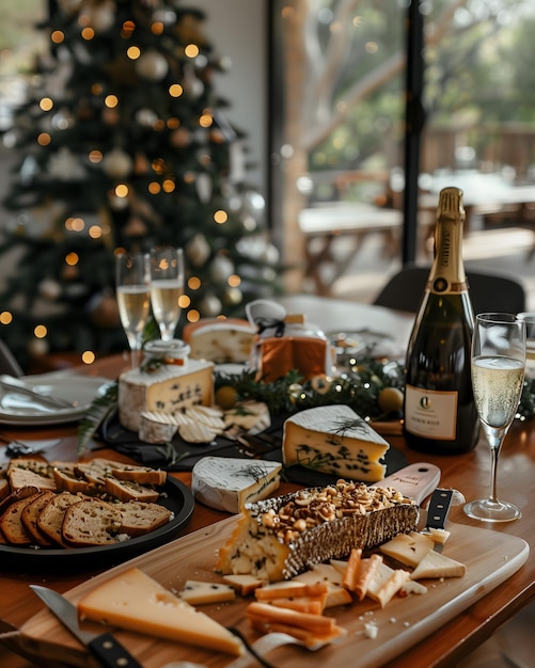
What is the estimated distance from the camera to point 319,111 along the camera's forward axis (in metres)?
5.55

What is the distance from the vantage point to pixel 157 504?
1.24 meters

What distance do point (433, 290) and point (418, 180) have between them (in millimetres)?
3713

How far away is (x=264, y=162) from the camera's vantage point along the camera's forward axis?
5.84 meters

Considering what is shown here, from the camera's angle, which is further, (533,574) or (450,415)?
(450,415)

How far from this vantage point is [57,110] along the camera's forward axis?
4262mm

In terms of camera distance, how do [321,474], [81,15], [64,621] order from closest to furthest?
[64,621] → [321,474] → [81,15]

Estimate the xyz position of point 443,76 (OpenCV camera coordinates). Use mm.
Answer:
(965, -1413, 4844)

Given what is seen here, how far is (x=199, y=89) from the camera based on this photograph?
4430 mm

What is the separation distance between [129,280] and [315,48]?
4.19 metres

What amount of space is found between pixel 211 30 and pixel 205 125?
3.94 ft

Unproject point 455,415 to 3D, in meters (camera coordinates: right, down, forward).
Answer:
(0.31, 0.14, 1.46)

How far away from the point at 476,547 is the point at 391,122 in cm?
433

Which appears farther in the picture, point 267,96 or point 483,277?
point 267,96

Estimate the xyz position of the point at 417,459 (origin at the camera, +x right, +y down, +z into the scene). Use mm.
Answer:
(248, 208, 1468)

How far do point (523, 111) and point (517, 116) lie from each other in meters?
0.04

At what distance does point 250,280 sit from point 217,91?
58.2 inches

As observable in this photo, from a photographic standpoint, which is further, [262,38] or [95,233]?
[262,38]

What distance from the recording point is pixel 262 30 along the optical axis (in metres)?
5.71

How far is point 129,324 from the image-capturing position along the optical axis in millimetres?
1707

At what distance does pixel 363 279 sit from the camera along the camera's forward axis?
5.48 metres

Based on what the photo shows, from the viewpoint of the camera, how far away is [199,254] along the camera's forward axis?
4359mm

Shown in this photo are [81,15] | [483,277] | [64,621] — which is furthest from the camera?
[81,15]
